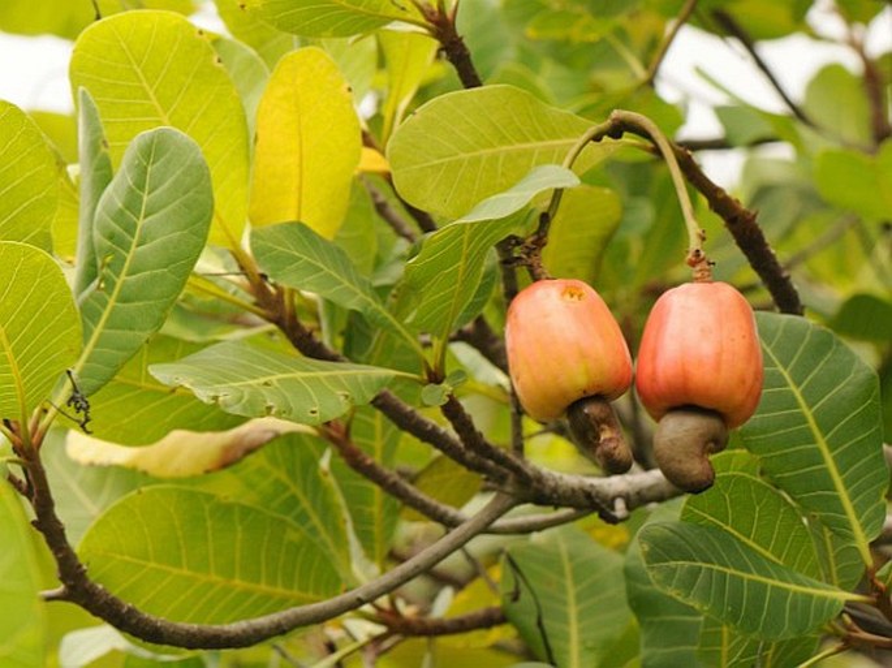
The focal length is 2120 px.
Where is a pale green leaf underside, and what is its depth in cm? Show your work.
Location: (143, 248)
Edge pixels: (94, 391), (180, 133)
Apparent size = √((180 − 94)² + (391 − 133)²) = 272 px
True size ≈ 12.6 cm
Distance from the camera = focal length × true size ÷ apparent size = 2120 × 12.6 ÷ 272 = 98.2 cm
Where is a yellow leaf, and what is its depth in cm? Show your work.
Location: (181, 449)
Edge pixels: (72, 457), (311, 431)
Apparent size = √((311 − 72)² + (457 − 431)²) = 240 px
True size ≈ 13.4 cm
Distance from the camera = focal length × true size ÷ apparent size = 2120 × 13.4 ÷ 240 = 118.4 cm
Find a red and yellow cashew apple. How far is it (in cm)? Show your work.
Location: (698, 375)
Edge pixels: (685, 490), (709, 281)
Apparent size = √((709 − 685)² + (490 − 281)²) = 210 px
True size ≈ 9.0 cm
Distance from the camera = focal length × true size ÷ apparent size = 2120 × 9.0 ÷ 210 = 90.9 cm
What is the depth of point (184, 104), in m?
1.083
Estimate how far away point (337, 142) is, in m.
1.102
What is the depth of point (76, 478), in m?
1.301
